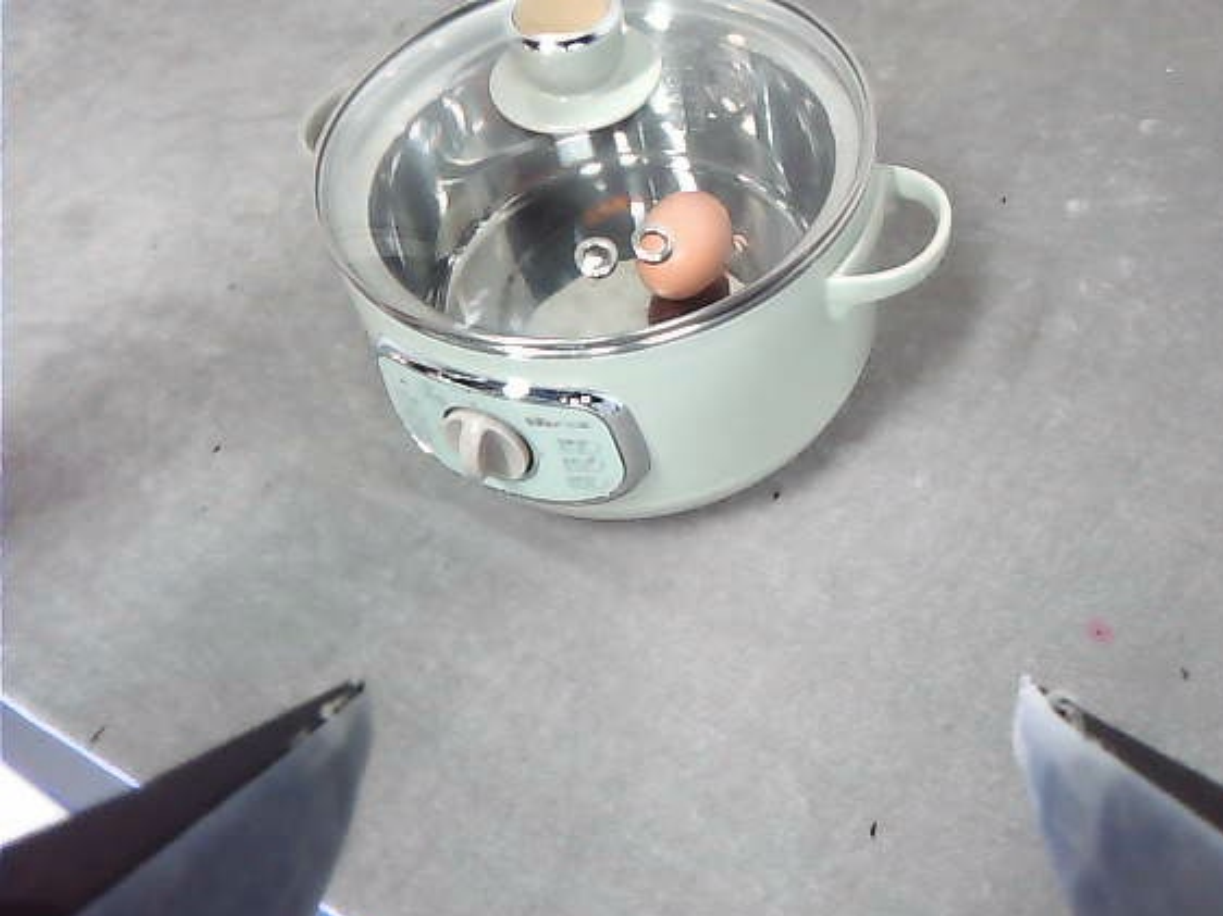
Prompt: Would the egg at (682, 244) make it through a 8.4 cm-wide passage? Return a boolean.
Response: true

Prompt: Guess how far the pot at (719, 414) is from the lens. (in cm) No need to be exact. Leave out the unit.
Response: 40

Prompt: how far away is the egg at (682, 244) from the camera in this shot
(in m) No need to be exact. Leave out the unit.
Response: 0.43

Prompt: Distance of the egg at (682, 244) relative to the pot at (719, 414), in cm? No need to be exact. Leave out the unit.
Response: 8

